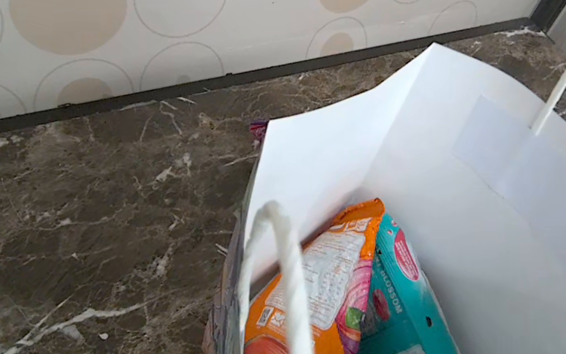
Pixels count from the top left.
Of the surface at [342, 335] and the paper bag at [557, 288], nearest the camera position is the paper bag at [557, 288].
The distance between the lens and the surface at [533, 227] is 25.2 cm.
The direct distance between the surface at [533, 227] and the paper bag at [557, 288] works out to 2.9 cm.
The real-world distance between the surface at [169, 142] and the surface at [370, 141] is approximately 29.5 cm.
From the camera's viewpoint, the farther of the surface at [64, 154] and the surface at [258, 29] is the surface at [258, 29].
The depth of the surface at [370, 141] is 28.0 cm.
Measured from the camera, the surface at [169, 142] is 52.1 cm away.
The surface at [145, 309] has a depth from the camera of 42.3 cm.
